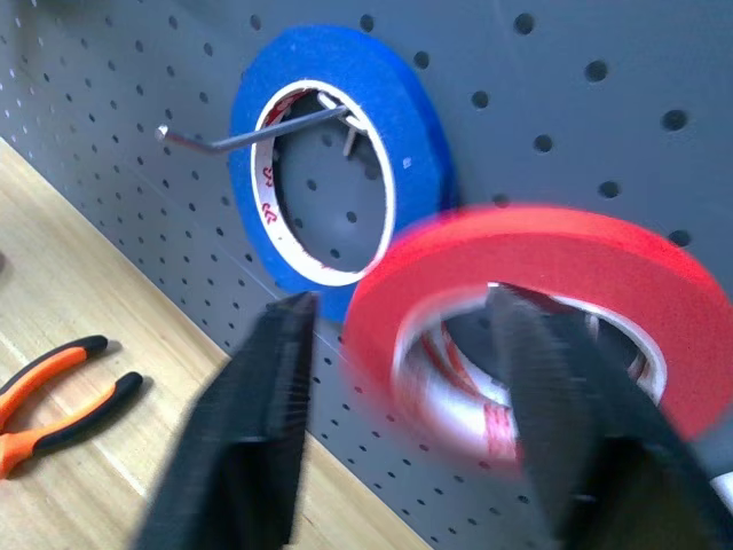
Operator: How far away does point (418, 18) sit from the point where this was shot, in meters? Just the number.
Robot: 0.136
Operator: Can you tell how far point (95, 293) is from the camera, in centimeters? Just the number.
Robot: 32.4
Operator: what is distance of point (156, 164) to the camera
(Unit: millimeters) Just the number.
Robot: 265
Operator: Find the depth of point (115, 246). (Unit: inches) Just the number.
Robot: 13.9
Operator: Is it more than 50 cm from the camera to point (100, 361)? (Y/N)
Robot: N
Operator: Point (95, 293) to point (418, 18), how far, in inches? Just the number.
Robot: 11.7
